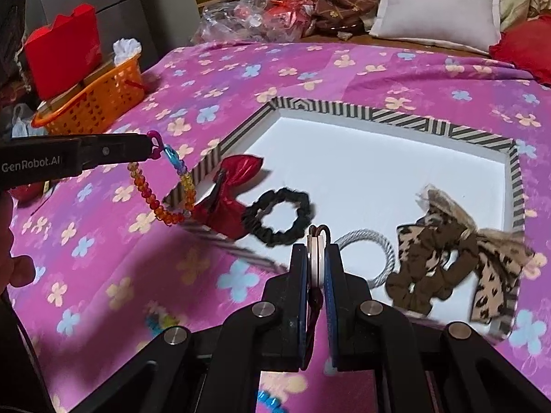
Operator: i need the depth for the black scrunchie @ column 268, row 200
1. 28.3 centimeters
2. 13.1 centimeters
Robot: 1. 28.3 centimeters
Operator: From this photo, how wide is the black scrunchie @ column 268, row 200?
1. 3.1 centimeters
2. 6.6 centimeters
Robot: 2. 6.6 centimeters
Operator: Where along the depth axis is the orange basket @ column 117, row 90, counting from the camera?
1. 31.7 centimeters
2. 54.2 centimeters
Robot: 2. 54.2 centimeters
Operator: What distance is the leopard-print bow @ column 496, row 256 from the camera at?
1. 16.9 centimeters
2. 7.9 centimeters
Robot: 1. 16.9 centimeters
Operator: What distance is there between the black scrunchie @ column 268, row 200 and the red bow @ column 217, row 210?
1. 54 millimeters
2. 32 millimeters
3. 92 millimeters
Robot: 1. 54 millimeters
